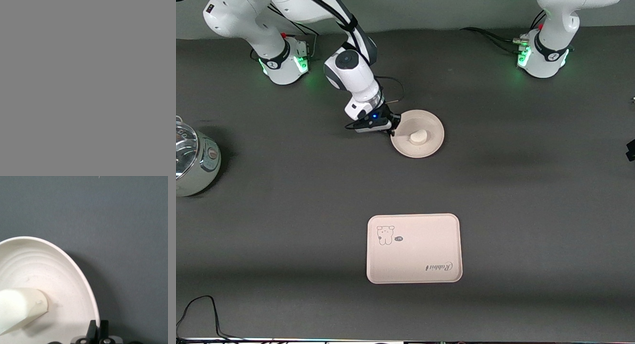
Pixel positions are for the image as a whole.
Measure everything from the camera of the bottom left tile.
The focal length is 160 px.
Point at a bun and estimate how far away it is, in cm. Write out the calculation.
Pixel: (15, 310)
Endpoints: (7, 288), (22, 326)
Size in the image = sqrt((22 - 7)^2 + (326 - 288)^2) = 41 px
True size ≈ 4.4 cm
Distance from the camera = focal length * true size / size in the image = 160 * 4.4 / 41 = 17.2 cm
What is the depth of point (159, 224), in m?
0.168
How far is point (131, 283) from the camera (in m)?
0.174
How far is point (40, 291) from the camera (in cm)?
19.0
